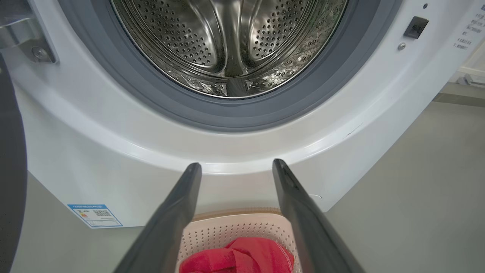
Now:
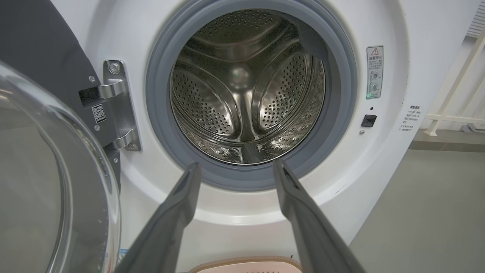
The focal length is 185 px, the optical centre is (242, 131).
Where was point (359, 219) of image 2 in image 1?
[363, 166]
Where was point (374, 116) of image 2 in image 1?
[424, 22]
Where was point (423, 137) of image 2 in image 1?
hidden
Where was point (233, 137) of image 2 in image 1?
[216, 71]
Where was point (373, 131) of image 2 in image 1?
[416, 45]
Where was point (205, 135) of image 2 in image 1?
[179, 66]
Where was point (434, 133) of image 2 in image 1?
hidden
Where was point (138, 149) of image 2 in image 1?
[51, 59]
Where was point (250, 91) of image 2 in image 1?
[237, 3]
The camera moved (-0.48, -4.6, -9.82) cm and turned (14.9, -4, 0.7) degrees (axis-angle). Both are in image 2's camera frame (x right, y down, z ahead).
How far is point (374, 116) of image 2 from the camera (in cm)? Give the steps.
Same point in image 1: (424, 22)
Lens distortion: too large to triangulate
Depth ≈ 29.7 cm
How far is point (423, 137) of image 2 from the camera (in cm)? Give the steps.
Same point in image 1: hidden, so can't triangulate
Depth ≈ 108.0 cm
